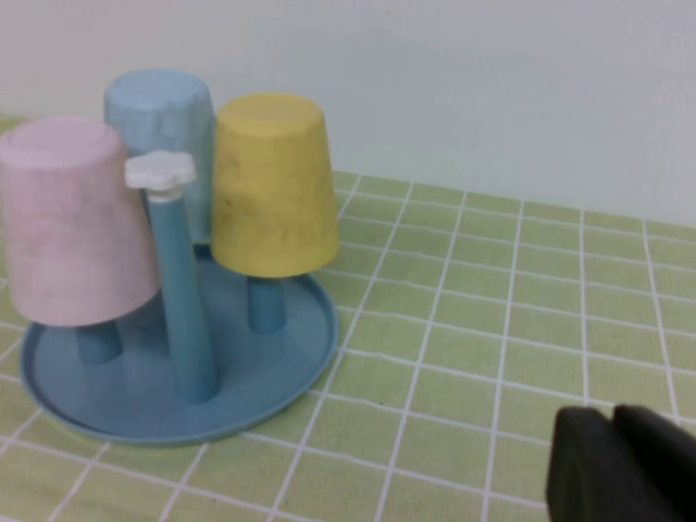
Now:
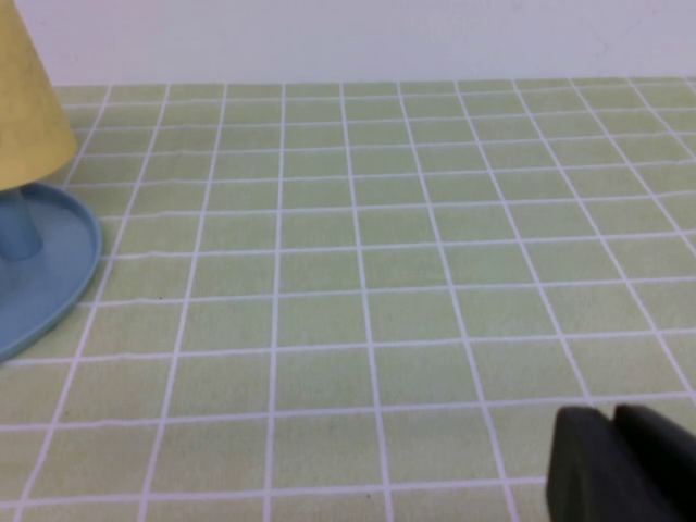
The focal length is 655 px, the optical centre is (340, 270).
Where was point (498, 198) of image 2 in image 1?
out of view
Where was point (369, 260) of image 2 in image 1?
hidden
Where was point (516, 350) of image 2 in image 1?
out of view
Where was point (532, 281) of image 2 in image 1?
out of view
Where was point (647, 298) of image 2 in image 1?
out of view
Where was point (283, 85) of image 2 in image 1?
[522, 201]
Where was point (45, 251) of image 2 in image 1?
[286, 330]
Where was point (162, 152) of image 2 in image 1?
[398, 251]
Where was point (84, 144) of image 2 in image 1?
hidden
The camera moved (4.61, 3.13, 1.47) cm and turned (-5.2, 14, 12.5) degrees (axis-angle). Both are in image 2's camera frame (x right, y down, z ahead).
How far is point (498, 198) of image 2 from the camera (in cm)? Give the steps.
Match in image 1: out of view, so can't triangulate
Estimated depth ≈ 46.1 cm
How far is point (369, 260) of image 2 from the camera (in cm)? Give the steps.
Match in image 1: hidden, so can't triangulate
Estimated depth ≈ 41.1 cm
